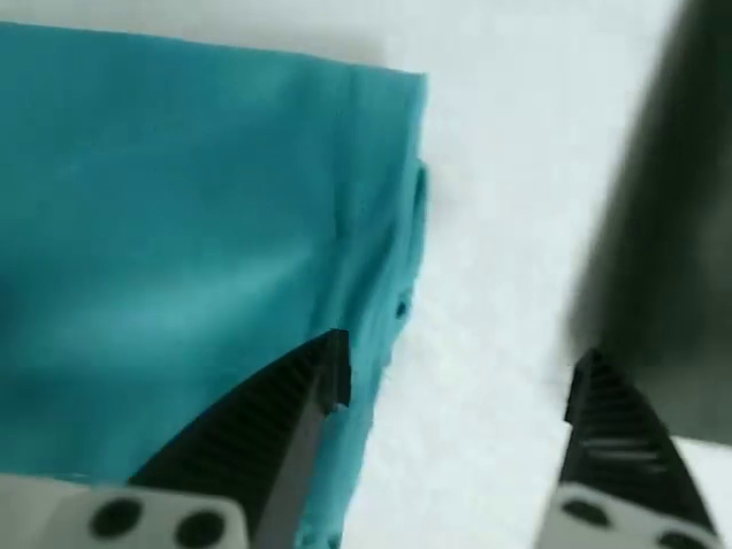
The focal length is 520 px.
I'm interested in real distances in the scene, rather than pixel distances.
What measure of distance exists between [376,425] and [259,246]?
0.243ft

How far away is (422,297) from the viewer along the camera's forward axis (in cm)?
17.2

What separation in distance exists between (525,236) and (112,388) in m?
0.15

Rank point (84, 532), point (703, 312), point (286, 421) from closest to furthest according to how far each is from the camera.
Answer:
point (84, 532) → point (286, 421) → point (703, 312)

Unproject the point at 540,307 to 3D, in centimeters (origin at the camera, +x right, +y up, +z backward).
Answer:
(5.8, -1.1, -17.2)

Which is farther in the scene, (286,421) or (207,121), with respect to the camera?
(207,121)

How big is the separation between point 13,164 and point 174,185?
1.95 inches

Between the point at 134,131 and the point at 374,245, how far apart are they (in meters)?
0.08

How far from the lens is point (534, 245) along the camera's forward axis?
167 mm

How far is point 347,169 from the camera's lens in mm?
158

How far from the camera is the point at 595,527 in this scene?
2.79 inches

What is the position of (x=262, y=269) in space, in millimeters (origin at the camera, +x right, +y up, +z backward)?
(-33, 1, -168)

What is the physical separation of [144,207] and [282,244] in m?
0.04

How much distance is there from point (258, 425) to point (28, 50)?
0.451ft

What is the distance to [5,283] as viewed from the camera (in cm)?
16.9

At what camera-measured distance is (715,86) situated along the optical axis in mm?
145

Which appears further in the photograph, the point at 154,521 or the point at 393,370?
the point at 393,370

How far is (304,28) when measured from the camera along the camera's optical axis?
156 millimetres

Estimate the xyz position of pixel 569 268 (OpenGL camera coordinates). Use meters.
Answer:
(0.067, 0.002, -0.169)

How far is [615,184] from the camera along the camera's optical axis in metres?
0.16

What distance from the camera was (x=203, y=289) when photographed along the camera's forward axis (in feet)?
0.55

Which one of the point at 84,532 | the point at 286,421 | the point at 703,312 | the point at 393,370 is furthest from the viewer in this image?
the point at 393,370

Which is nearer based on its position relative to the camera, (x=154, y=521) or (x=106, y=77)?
(x=154, y=521)
